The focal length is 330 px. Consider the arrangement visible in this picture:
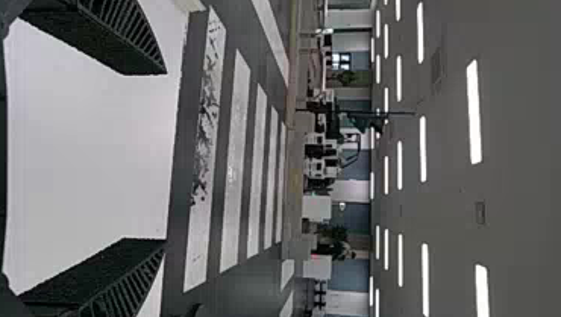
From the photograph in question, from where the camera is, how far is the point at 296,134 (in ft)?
24.523

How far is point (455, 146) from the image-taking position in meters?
4.640

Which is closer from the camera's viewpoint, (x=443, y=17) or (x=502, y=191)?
(x=502, y=191)

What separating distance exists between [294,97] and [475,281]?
4.538m

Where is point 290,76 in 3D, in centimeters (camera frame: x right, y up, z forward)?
(20.6, 170.6, 683.4)

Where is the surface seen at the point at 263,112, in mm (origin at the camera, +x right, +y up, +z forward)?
(-245, 644, 4657)

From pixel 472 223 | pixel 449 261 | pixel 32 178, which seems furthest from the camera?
pixel 449 261

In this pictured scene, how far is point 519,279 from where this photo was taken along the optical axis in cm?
294.7

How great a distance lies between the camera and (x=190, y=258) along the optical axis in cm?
245.5

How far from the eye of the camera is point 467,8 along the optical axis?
431.2cm

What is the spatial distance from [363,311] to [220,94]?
43.634 ft

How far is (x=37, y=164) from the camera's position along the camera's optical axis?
359 mm

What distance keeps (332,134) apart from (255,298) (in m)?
6.614

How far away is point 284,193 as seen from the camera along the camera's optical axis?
6.605 m

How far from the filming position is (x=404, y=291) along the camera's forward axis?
765.7 centimetres

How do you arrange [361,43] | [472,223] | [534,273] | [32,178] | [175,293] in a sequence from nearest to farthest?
[32,178] → [175,293] → [534,273] → [472,223] → [361,43]

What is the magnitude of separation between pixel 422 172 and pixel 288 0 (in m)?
4.337

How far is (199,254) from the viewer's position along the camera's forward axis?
2.618 m

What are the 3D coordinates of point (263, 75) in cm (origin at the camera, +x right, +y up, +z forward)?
(-24.3, 117.1, 460.7)

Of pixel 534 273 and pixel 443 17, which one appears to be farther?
pixel 443 17

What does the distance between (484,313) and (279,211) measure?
3.480 meters

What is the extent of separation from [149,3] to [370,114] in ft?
20.641

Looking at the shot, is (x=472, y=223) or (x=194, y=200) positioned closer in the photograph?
(x=194, y=200)
